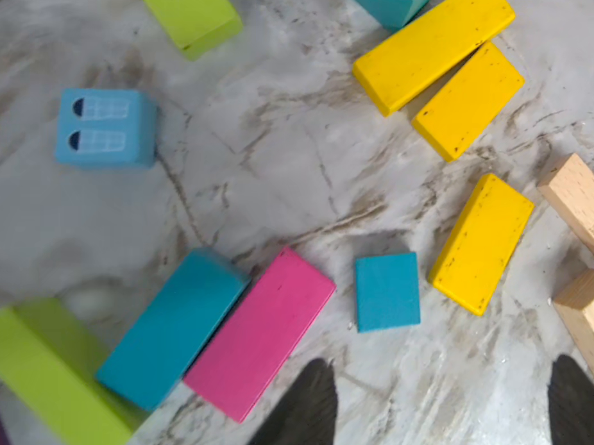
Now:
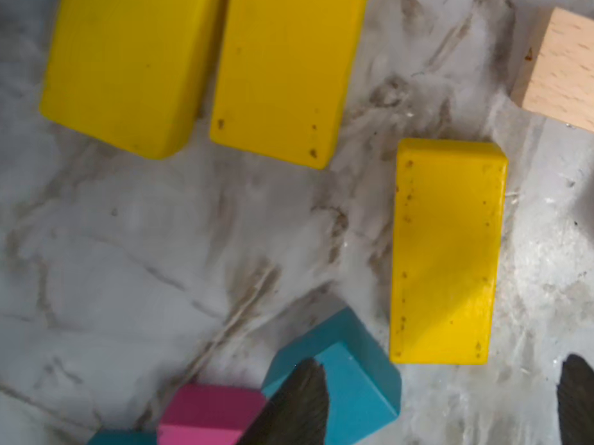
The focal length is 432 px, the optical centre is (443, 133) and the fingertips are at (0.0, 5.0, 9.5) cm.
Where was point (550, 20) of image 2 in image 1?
[570, 157]
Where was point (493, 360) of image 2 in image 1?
[470, 337]
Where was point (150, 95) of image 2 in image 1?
[404, 84]
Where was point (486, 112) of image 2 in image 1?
[524, 187]
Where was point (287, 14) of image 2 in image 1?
[475, 91]
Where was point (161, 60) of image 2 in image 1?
[418, 75]
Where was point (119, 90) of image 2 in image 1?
[394, 75]
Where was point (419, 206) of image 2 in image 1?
[488, 203]
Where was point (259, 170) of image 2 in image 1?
[410, 149]
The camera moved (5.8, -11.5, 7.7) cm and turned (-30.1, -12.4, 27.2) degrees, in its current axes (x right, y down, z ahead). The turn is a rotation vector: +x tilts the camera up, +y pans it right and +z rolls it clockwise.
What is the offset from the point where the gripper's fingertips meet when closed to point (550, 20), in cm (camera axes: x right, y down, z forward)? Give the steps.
Same point in image 1: (570, 157)
Lens distortion: small
Without the rotation = (570, 157) rotated by (30.1, 12.4, -27.2) degrees = (644, -199)
Parallax in y = -199 - 20 = -219 px
Pixels from centre = -199 - 133 = -332 px
Depth = (focal length * move down - pixels from centre * move ahead) / parallax = (432 * (-11.5) - (-332) * 7.7) / (-219) = (-4968 - (-2556.4)) / (-219) = -2411.6 / (-219) = 11.0 cm
Right of the camera: about 2.7 cm
Down from the camera: about -2.7 cm
From the fingertips = (right, down, depth) - fingertips = (2.7, -2.7, 11.0) - (0.0, 5.0, 9.5) = (2.7, -7.7, 1.5) cm
Between the fingers? no
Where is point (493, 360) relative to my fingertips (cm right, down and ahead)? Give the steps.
Same point in image 1: (470, 337)
Lens distortion: small
Without the rotation = (470, 337) rotated by (30.1, 12.4, -27.2) degrees = (595, 52)
Parallax in y = 52 - 360 = -308 px
Pixels from centre = 52 - 133 = -81 px
Depth = (focal length * move down - pixels from centre * move ahead) / parallax = (432 * (-11.5) - (-81) * 7.7) / (-308) = (-4968 - (-623.7)) / (-308) = -4344.3 / (-308) = 14.1 cm
Right of the camera: about 1.6 cm
Down from the camera: about 6.9 cm
From the fingertips = (right, down, depth) - fingertips = (1.6, 6.9, 14.1) - (0.0, 5.0, 9.5) = (1.6, 1.9, 4.6) cm
Between the fingers? no
